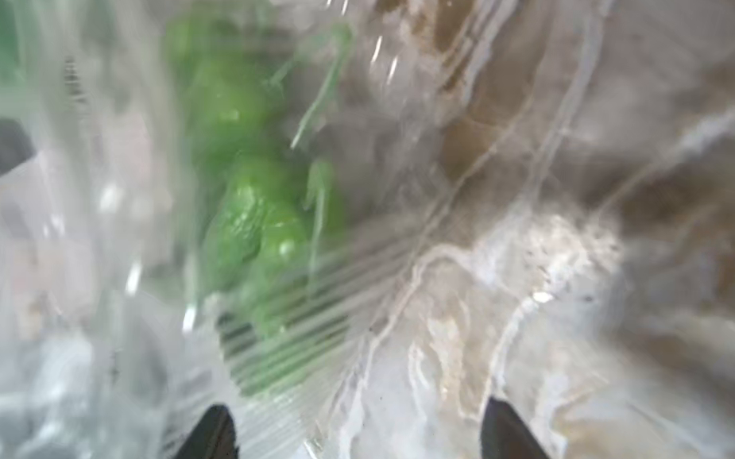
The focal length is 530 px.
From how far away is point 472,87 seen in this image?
0.353 feet

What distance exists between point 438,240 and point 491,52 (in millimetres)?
46

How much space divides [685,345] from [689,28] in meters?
0.050

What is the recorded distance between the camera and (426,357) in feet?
0.497

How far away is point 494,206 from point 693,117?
4.3cm

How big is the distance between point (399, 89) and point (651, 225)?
0.058 metres

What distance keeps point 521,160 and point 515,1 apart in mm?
29

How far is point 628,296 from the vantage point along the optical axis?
0.331 ft

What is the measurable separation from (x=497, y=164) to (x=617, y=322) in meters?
0.035

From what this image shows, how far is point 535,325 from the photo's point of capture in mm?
120

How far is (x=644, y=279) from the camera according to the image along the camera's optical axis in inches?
3.84

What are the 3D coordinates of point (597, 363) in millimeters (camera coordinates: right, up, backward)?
(45, -23, -112)

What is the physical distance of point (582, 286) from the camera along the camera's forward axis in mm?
107

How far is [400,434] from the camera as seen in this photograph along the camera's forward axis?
0.175 metres

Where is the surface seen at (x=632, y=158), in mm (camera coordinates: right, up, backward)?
(44, 12, -90)

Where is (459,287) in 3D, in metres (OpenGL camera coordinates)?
(0.022, -0.012, -0.132)

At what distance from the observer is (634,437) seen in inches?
4.42

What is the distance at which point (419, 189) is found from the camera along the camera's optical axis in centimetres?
12.9
